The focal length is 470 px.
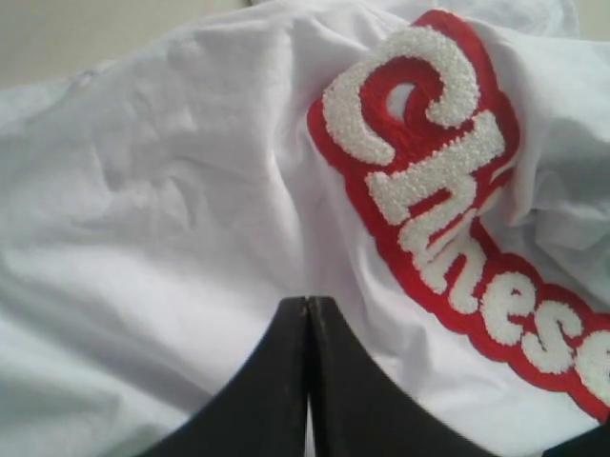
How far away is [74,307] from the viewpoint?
8.71 inches

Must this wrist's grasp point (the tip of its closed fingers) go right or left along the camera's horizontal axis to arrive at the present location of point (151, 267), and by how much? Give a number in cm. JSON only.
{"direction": "left", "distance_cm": 7.6}

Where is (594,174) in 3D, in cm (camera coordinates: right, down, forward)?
(15.3, -1.7, 24.9)

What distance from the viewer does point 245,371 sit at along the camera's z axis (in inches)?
3.22

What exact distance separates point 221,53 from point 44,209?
112 mm

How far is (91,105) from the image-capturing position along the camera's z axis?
22.2 centimetres

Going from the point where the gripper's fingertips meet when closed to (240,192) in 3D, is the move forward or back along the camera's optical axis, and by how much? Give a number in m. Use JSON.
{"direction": "forward", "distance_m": 0.117}

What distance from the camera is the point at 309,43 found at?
24.2 centimetres

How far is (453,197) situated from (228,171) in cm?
11.3

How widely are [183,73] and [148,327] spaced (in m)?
0.126

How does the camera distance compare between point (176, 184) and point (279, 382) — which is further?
point (176, 184)

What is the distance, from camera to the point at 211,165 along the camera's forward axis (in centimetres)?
23.5

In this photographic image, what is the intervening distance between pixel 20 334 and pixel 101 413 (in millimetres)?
53

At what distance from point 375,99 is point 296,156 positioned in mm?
49

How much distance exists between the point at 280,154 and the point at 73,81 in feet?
0.338

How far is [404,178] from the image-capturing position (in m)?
0.231

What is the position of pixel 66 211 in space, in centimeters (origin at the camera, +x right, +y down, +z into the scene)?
(-11.0, 0.2, 22.0)

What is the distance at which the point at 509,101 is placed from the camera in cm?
23.4

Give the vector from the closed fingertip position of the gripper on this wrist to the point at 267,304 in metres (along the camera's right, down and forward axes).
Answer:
(-0.020, 0.018, 0.121)

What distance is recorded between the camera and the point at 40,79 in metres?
0.218

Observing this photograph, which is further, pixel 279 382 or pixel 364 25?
pixel 364 25

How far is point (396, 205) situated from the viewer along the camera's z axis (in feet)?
0.762

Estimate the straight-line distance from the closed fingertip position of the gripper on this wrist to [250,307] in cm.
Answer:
12.4

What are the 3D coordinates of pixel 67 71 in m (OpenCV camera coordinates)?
(-0.110, -0.063, 0.221)

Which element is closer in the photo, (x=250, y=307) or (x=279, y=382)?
(x=279, y=382)
